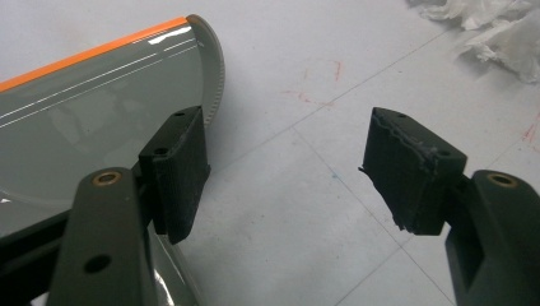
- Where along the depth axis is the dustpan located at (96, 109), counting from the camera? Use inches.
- 7.2 inches
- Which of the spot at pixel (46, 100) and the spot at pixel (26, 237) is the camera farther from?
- the spot at pixel (46, 100)
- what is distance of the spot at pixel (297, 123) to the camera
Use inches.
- 7.1 inches
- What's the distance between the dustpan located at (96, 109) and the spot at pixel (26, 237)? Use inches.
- 5.4 inches
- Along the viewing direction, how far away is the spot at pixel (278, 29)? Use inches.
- 8.8 inches
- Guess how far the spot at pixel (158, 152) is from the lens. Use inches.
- 3.2 inches
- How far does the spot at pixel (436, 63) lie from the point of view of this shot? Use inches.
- 8.0 inches
